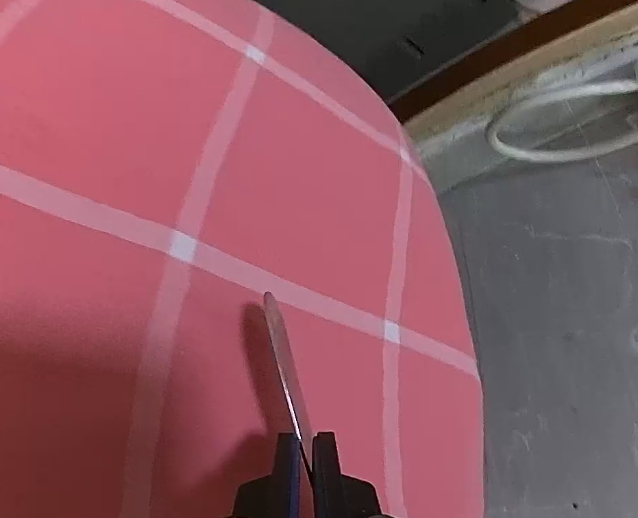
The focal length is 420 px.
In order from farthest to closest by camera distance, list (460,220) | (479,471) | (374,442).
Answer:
(460,220), (479,471), (374,442)

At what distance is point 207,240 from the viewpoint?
0.141 m

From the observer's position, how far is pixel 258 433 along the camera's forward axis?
127 millimetres

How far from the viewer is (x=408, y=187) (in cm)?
22.6

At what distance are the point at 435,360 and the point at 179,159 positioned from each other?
149 millimetres

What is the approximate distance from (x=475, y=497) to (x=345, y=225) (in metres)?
0.156

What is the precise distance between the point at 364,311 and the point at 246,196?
2.73 inches

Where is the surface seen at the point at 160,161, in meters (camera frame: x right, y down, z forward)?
(-0.054, -0.035, 0.137)

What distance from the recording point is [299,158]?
180mm

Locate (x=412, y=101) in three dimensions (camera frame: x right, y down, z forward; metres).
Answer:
(0.181, -0.315, 0.781)

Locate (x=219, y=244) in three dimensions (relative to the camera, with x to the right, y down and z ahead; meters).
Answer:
(-0.034, -0.005, 0.144)

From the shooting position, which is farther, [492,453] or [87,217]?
[492,453]

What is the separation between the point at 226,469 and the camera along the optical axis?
4.53 inches

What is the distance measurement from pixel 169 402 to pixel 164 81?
0.117 meters

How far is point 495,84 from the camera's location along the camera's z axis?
0.643m

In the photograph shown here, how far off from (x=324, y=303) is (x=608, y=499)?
20.68 inches

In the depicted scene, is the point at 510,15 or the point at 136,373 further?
the point at 510,15

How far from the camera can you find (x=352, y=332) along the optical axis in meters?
0.171

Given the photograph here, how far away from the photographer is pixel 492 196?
73.8cm

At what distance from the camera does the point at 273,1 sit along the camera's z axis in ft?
2.781

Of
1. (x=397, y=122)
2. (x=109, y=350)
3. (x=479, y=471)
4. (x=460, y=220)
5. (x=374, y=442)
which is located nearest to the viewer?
(x=109, y=350)

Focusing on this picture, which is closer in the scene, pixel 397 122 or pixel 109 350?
pixel 109 350

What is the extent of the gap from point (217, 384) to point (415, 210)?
0.146 m
